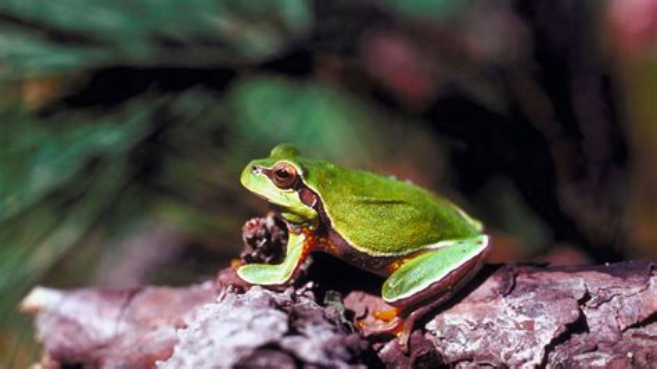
What is the distance between the camera and the frog @ x=368, y=232, in centimeters?

15.8 centimetres.

how far away is the spot at x=567, y=300 from the camera in this shot
[centimeters]

13.7 centimetres.

How far is it from the frog @ x=368, y=232 over to the spot at x=567, y=300, in centimeters?

3.3 centimetres.

From the camera, how far is the spot at x=282, y=39, in centimeters?

17.5 centimetres.

I need the actual distance from the spot at x=282, y=39 to the spot at x=534, y=228, not the on-screen one. [centimeters]

5.3 centimetres.

At what distance from the camera does the spot at x=534, y=228 appear, in centimeters?

18.1 centimetres.

depth of the spot at x=499, y=118
[centimeters]

17.1 centimetres.

